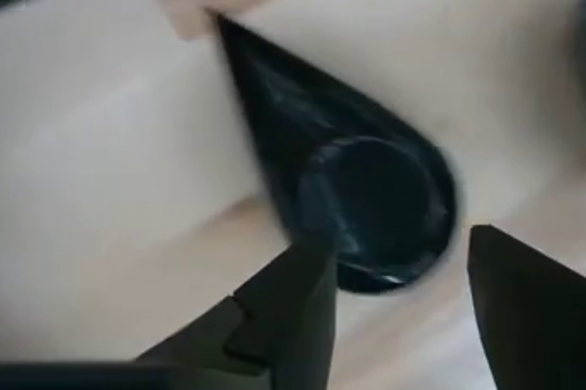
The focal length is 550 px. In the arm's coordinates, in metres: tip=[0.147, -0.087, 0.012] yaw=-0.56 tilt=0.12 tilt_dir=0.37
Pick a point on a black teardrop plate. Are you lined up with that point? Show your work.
Black teardrop plate: pixel (358, 177)
Spot straight below the gripper: (381, 188)
Error right in the image ~ -0.007 m
Error up in the image ~ 0.003 m
Image right, in the arm's axes = (cos(yaw), sin(yaw)) = (cos(-0.56), sin(-0.56)) = (0.847, -0.531)
Image up, in the arm's axes = (-sin(yaw), cos(yaw)) = (0.531, 0.847)
Move = error right * image right + error up * image up = -0.007 * (0.847, -0.531) + 0.003 * (0.531, 0.847) = (-0.004, 0.006) m
New position = tip + move = (0.147, -0.087) + (-0.004, 0.006) = (0.143, -0.081) m
Distance to move = sqrt((-0.004)**2 + 0.006**2) = 0.007 m
Lined up (within 0.02 m)? 0.007 < 0.02, so yes
